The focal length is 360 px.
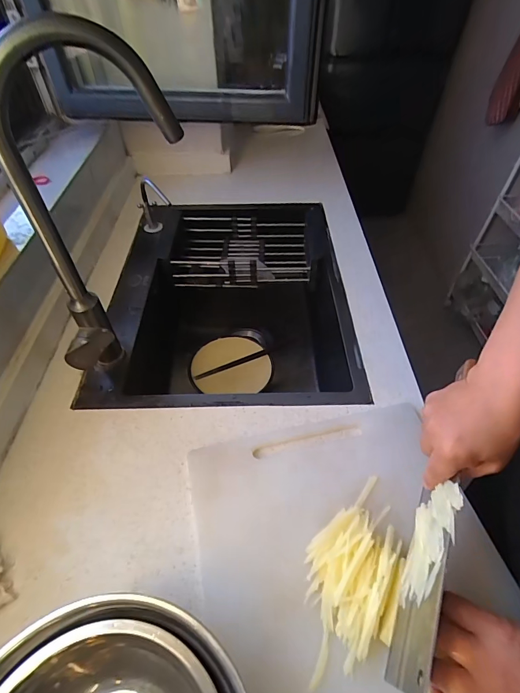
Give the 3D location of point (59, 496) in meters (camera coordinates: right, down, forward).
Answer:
(-0.253, 0.190, 0.459)

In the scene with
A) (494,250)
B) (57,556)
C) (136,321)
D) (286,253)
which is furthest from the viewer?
(494,250)

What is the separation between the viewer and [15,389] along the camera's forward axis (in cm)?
53.8

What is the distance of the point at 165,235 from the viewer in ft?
2.892

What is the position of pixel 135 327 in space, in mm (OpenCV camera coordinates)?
(-223, -34, 652)

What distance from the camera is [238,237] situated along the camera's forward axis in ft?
3.152

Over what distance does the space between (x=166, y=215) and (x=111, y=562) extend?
737mm

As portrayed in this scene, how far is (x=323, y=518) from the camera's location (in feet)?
1.398

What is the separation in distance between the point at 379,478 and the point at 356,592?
139 millimetres

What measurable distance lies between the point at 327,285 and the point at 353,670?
0.690 metres

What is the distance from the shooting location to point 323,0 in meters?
0.635

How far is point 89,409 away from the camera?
0.546 meters

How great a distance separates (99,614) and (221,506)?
0.502 feet

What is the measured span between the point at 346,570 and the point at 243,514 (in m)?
0.126

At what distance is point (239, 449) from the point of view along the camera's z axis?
1.607 ft

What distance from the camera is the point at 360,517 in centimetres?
41.5

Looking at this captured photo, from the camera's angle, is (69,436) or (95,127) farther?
(95,127)

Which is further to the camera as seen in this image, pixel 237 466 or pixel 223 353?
pixel 223 353

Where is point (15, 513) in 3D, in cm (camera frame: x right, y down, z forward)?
(-30.0, 20.5, 44.7)

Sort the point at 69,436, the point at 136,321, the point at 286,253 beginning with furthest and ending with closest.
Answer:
1. the point at 286,253
2. the point at 136,321
3. the point at 69,436

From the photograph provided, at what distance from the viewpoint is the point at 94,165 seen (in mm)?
933

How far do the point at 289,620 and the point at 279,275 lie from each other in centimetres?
65.4

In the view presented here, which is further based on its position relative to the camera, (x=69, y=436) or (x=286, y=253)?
(x=286, y=253)
